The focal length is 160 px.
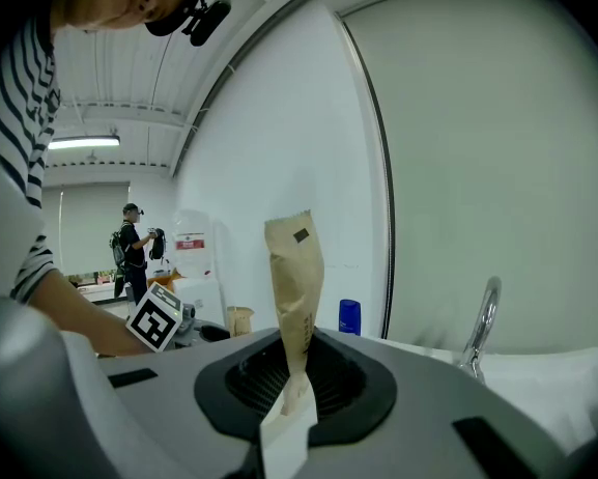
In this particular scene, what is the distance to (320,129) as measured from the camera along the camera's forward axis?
44.9 cm

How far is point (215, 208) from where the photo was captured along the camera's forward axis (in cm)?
107.1

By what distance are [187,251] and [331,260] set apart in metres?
0.916

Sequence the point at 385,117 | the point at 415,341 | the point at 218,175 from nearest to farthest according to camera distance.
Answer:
the point at 415,341 → the point at 385,117 → the point at 218,175

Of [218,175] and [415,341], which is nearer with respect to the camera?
[415,341]

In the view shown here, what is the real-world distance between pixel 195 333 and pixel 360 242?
40.0 centimetres

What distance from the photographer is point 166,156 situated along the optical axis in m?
2.422

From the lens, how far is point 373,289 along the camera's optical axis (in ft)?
1.208

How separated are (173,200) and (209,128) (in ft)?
8.323

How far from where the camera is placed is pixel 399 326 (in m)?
0.432

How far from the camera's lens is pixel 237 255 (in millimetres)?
836

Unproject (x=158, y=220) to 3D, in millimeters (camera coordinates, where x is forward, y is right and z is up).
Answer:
(2694, -3022, 451)

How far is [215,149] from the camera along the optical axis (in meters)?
1.118

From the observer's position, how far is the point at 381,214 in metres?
0.444

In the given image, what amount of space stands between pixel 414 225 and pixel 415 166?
0.190 m

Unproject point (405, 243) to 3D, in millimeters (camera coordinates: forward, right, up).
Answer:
(437, 336, -8)

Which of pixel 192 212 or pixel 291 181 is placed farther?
pixel 192 212

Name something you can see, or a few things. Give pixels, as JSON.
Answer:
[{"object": "brown paper packet", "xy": [294, 285]}]
